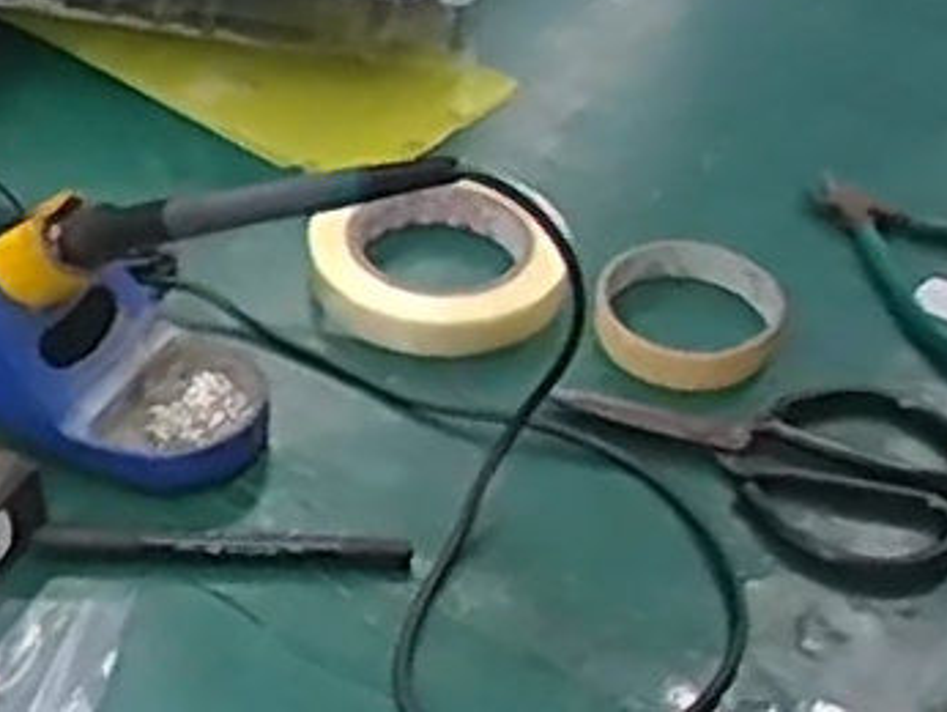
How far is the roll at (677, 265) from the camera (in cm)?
76.0
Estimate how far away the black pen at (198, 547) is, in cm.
63.9
